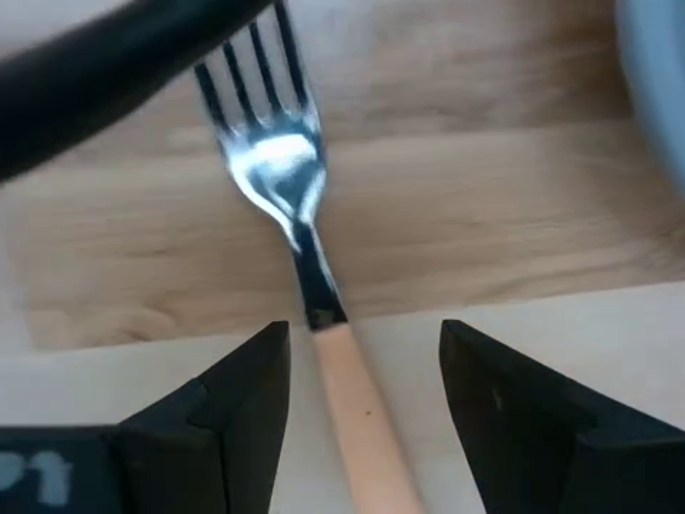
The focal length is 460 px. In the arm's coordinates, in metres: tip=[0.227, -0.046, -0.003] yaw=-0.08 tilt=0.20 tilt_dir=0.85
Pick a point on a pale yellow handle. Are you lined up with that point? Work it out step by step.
Pale yellow handle: at (384, 491)
Where the gripper would land: (361, 324)
Offset right in the image ≈ 0.007 m
Offset up in the image ≈ -0.050 m
Image right, in the arm's axes = (cos(yaw), sin(yaw)) = (cos(-0.08), sin(-0.08)) = (0.997, -0.080)
Image up, in the arm's axes = (-sin(yaw), cos(yaw)) = (0.080, 0.997)
Move = offset right * image right + offset up * image up = 0.007 * (0.997, -0.080) + (-0.050) * (0.080, 0.997) = (0.003, -0.050) m
Target = tip + move = (0.227, -0.046) + (0.003, -0.050) = (0.230, -0.096) m
Distance to move = sqrt(0.003^2 + (-0.050)^2) = 0.050 m
Lined up (within 0.02 m)? 0.050 >= 0.02, so no
